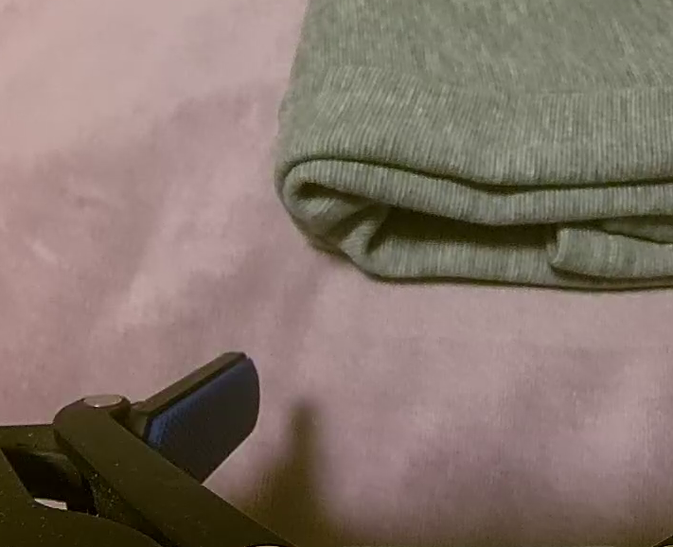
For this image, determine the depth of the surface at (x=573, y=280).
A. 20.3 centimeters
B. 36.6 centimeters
A

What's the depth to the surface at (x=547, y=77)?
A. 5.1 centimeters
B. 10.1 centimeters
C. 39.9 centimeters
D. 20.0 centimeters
D

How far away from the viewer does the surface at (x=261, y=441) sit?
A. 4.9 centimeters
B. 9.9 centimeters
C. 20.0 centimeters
C

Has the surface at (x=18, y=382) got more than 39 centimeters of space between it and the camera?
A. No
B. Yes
A

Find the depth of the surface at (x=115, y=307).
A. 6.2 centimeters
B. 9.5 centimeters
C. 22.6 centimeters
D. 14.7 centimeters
C

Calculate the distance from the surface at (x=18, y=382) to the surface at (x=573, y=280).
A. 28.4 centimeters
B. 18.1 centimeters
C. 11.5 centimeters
B

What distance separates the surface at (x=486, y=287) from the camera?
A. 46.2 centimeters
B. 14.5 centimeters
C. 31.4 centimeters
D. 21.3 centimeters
D

